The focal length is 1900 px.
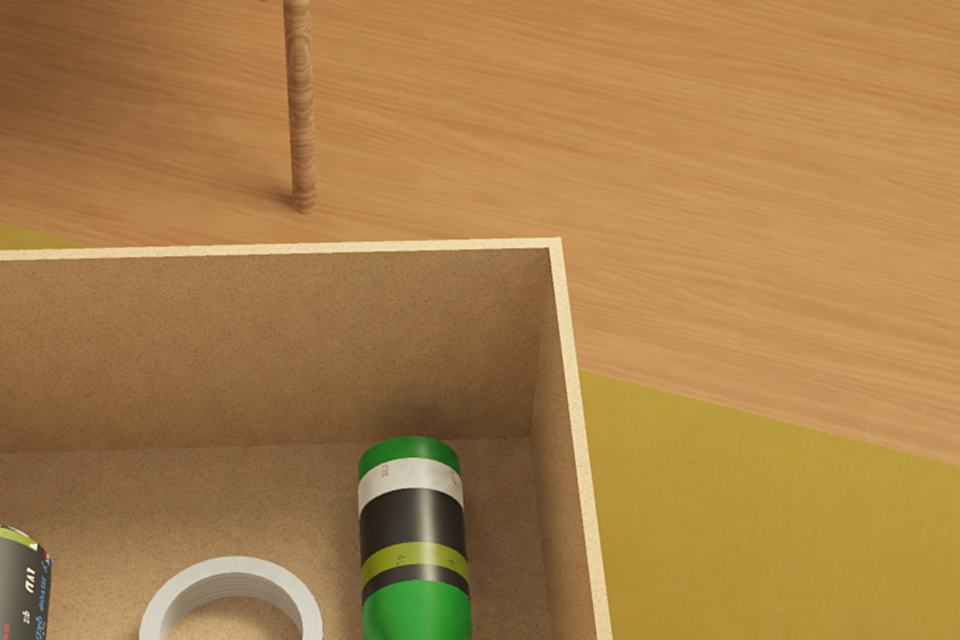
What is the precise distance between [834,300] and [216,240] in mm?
710

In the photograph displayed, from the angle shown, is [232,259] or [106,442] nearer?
[232,259]

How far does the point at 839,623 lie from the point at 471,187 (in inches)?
49.75

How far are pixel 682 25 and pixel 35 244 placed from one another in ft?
4.600

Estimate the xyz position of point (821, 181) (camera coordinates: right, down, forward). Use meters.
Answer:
(0.411, -0.167, 2.287)

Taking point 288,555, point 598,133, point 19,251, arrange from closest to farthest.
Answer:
1. point 19,251
2. point 288,555
3. point 598,133

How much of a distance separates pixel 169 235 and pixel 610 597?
123.5 cm

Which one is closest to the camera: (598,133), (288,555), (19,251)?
(19,251)

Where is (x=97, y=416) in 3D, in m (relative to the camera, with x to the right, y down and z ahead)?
(-0.217, 0.055, 1.079)

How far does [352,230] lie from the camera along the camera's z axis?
2205 millimetres

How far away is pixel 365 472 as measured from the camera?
3.439ft

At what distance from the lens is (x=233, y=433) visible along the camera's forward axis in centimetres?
110.0

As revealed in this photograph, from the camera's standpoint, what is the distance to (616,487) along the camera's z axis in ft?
3.634

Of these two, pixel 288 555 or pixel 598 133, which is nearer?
pixel 288 555

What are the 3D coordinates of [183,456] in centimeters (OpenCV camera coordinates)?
(-17.2, 7.9, 110.4)

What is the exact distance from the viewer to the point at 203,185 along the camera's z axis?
224.2 centimetres

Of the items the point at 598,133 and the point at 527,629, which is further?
the point at 598,133

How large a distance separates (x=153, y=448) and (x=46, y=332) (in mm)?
118

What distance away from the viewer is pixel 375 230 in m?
2.207

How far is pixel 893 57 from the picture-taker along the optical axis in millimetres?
2436

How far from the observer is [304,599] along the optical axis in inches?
40.05

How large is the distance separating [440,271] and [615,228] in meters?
1.236

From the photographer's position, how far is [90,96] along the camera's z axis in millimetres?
2331
